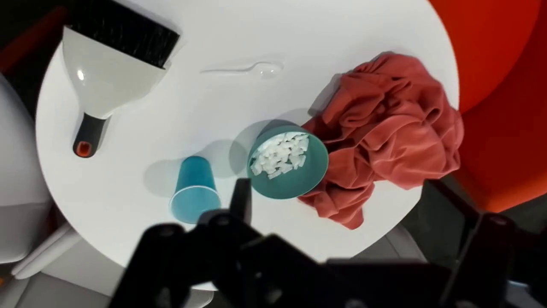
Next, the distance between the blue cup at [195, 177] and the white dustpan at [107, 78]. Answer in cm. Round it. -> It comes to 21cm.
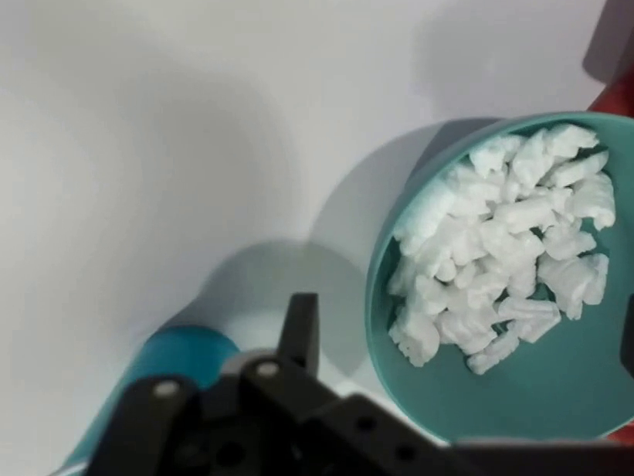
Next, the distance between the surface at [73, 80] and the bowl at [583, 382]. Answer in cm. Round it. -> It comes to 29cm.
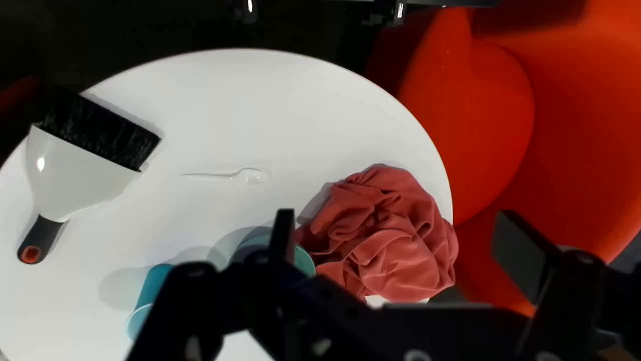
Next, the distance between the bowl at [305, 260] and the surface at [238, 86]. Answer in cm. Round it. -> It comes to 34cm.
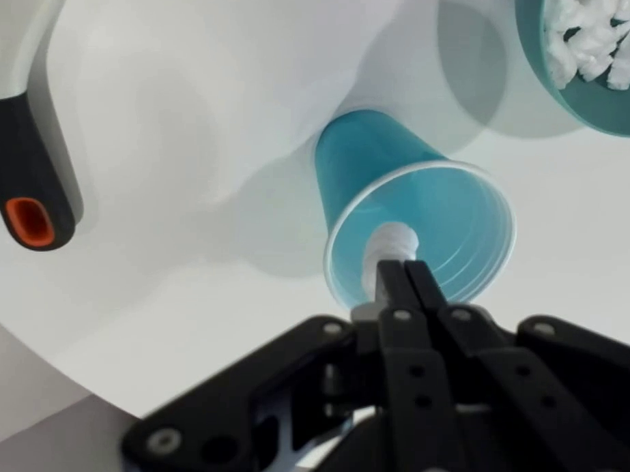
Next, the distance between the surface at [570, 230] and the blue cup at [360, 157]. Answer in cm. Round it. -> It comes to 24cm.
